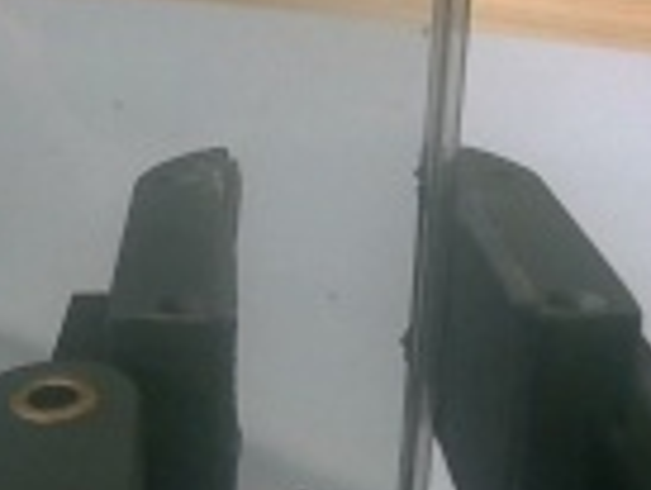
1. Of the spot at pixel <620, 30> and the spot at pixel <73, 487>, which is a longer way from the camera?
In terms of distance to the camera, between the spot at pixel <620, 30> and the spot at pixel <73, 487> the larger belongs to the spot at pixel <620, 30>.
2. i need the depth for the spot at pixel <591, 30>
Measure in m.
The depth of the spot at pixel <591, 30> is 0.279 m.
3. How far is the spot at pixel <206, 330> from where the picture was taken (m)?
The spot at pixel <206, 330> lies at roughly 0.076 m from the camera.
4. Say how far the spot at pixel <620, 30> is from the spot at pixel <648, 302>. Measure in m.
The spot at pixel <620, 30> and the spot at pixel <648, 302> sit about 0.110 m from each other.
